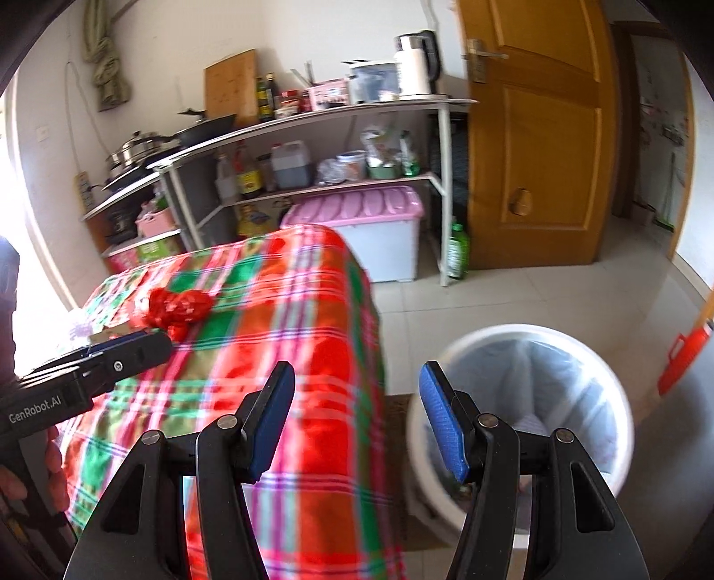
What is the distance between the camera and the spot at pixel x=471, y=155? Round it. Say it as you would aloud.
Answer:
Eighty-six centimetres.
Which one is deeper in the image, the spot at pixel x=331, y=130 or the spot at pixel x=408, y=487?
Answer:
The spot at pixel x=331, y=130.
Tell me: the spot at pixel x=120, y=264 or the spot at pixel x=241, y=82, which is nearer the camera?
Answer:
The spot at pixel x=241, y=82.
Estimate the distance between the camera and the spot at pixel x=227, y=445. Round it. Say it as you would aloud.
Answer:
Six centimetres.
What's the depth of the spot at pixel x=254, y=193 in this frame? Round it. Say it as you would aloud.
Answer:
One hundred seventeen centimetres.
